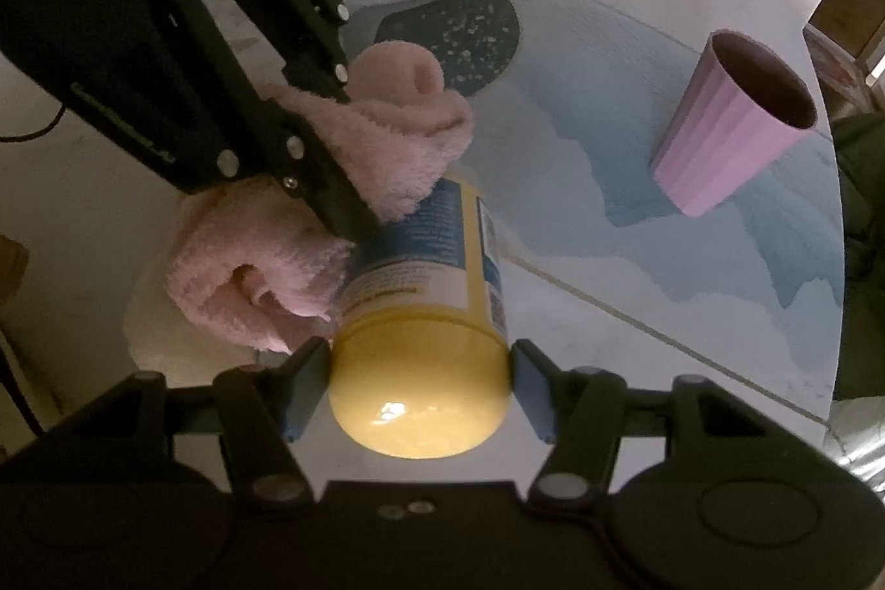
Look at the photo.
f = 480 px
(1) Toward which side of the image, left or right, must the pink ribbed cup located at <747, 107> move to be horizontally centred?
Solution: Left
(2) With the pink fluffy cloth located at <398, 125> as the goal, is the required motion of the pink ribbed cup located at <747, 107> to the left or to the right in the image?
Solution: Left
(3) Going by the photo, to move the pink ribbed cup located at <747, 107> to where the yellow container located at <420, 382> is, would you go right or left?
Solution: Left
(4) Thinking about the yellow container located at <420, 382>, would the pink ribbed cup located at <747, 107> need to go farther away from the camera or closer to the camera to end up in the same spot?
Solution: Closer
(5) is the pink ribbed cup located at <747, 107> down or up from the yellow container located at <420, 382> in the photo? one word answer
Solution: Up
